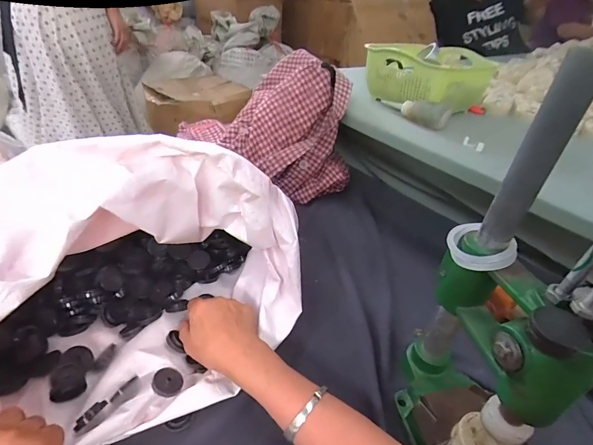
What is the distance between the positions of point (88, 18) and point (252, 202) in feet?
3.617

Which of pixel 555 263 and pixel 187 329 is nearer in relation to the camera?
pixel 187 329

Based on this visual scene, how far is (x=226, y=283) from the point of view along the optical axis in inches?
20.01

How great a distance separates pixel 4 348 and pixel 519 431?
20.91 inches

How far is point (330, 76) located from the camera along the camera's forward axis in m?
0.653

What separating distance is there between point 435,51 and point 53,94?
1204 millimetres

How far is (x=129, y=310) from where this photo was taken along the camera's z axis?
456 mm

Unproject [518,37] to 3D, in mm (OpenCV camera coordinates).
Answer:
(1147, -952, 1748)

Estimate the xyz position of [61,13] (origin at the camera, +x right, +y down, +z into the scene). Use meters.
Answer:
(-0.712, -0.632, 1.026)

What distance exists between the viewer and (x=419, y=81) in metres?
0.681

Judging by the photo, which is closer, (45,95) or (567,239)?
(567,239)

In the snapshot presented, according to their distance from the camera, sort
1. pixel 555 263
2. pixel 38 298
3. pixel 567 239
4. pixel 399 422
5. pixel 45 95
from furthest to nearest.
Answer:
pixel 45 95 → pixel 555 263 → pixel 567 239 → pixel 38 298 → pixel 399 422

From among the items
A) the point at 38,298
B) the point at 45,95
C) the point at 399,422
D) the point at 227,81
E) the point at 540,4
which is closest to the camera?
the point at 399,422

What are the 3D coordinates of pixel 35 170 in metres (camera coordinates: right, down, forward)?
(-0.242, -0.048, 0.314)

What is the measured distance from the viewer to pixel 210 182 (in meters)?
0.407

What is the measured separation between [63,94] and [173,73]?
3.328 ft

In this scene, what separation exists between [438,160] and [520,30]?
168.4cm

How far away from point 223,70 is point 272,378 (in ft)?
7.740

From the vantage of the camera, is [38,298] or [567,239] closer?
[38,298]

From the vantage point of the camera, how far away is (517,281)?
11.29 inches

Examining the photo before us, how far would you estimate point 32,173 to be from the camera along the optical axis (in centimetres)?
31.3

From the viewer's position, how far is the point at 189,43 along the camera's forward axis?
224.8cm

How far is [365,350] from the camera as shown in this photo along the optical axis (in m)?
0.443
